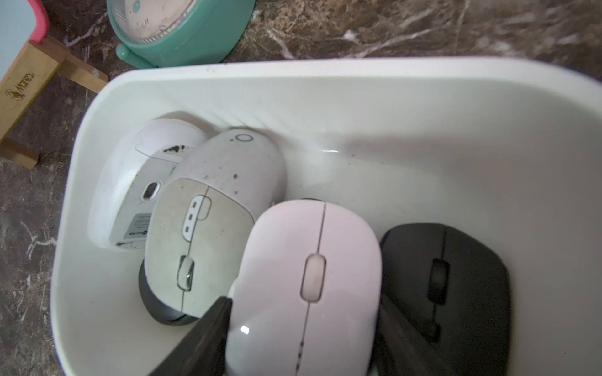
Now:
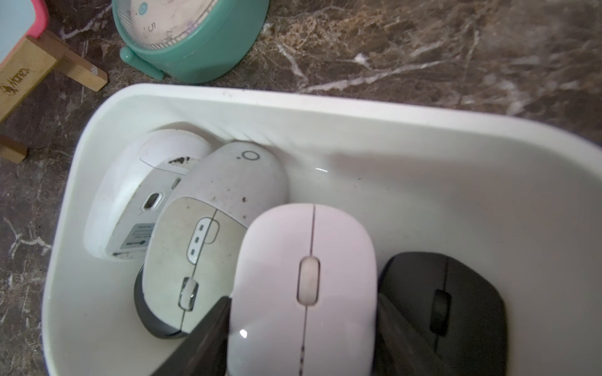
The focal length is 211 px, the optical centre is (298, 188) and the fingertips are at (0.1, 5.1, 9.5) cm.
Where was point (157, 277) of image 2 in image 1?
[157, 257]
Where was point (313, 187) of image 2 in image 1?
[308, 167]
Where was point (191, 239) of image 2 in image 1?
[185, 216]
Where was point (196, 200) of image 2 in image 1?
[189, 180]
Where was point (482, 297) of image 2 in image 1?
[482, 264]
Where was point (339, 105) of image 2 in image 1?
[321, 66]
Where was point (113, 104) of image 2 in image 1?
[107, 93]
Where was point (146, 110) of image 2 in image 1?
[139, 98]
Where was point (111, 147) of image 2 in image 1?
[108, 139]
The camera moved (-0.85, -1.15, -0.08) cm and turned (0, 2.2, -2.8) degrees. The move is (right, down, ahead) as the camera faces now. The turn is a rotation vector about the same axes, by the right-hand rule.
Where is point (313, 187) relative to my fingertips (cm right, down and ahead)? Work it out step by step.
Match in image 1: (308, 167)
Lens distortion: small, but non-square pixels can throw off triangulation
Estimated depth: about 14.4 cm
Right of the camera = (x - centre x) * depth / focal length = (313 - 298) * 14.4 / 211 = 1.0 cm
Down from the camera = (y - centre y) * depth / focal length = (187 - 188) * 14.4 / 211 = -0.1 cm
Offset = (right, down, depth) - fingertips = (1.0, -0.1, 14.4) - (0.1, 5.1, 9.5) = (0.9, -5.2, 4.9) cm
Between the fingers? no
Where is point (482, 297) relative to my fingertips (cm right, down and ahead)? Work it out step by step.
Match in image 1: (482, 264)
Lens distortion: small, but non-square pixels can throw off triangulation
Estimated depth: about 9.4 cm
Right of the camera: about 8.2 cm
Down from the camera: about 4.5 cm
Offset = (right, down, depth) - fingertips = (8.2, 4.5, 9.4) - (0.1, 5.1, 9.5) = (8.1, -0.6, -0.1) cm
Between the fingers? no
